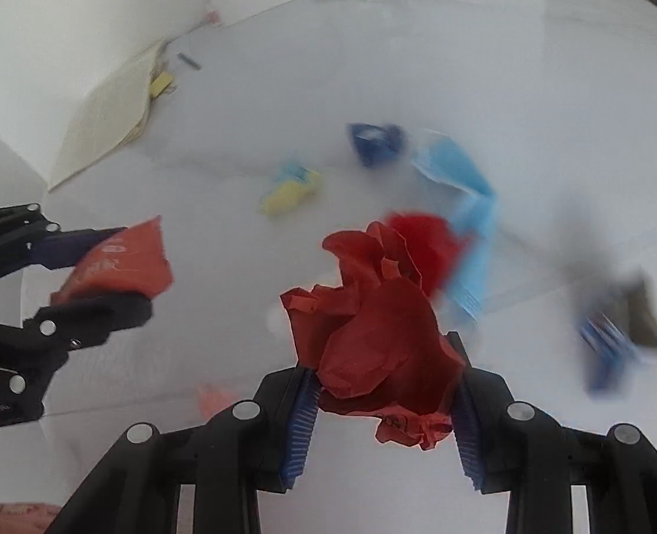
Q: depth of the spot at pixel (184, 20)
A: Somewhere near 66.6 cm.
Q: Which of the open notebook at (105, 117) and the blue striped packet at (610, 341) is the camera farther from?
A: The open notebook, by depth.
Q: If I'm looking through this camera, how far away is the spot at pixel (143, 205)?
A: I'd estimate 45.2 cm.
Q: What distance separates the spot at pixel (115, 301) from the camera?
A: About 16.4 cm.
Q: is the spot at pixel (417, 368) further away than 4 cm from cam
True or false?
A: True
